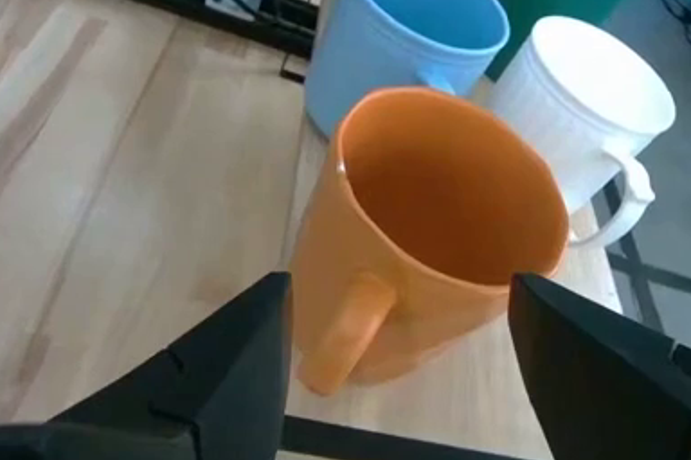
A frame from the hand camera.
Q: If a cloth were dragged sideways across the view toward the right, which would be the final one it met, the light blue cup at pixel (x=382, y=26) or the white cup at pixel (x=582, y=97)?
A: the white cup
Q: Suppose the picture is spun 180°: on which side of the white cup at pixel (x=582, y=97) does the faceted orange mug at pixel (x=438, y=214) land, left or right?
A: right
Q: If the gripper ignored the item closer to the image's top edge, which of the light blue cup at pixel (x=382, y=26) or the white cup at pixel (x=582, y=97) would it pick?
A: the white cup
